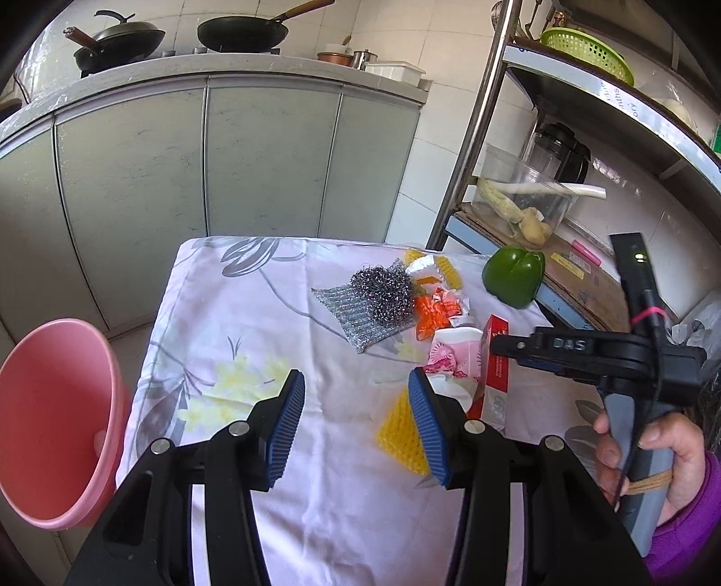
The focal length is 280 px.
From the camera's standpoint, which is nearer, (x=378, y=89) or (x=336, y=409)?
(x=336, y=409)

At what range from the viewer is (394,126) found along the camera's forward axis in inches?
33.30

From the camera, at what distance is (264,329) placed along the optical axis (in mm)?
256

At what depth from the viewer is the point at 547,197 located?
45.6 centimetres

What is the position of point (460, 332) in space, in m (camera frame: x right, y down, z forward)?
(0.098, 0.025, 0.254)

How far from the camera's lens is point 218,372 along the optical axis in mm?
210

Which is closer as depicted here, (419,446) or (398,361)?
(419,446)

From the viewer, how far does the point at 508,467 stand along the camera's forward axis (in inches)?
2.28

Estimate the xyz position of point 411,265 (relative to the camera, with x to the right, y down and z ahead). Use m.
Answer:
(0.055, -0.044, 0.286)

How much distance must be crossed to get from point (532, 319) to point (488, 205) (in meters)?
0.297

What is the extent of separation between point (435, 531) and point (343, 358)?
17.1 cm

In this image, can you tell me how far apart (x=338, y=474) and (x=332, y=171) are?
2.851 ft

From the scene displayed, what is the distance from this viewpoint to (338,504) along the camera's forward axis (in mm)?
155

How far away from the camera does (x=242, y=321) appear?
0.840ft

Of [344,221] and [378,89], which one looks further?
[344,221]

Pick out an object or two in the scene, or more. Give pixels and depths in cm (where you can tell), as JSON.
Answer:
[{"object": "metal rack", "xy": [477, 113], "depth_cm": 39.5}, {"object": "clear tub", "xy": [522, 194]}, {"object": "flowered tablecloth", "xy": [225, 315], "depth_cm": 25.6}, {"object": "pink bucket", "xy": [53, 423]}]

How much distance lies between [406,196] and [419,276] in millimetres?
905

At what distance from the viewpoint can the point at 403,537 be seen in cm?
14.2
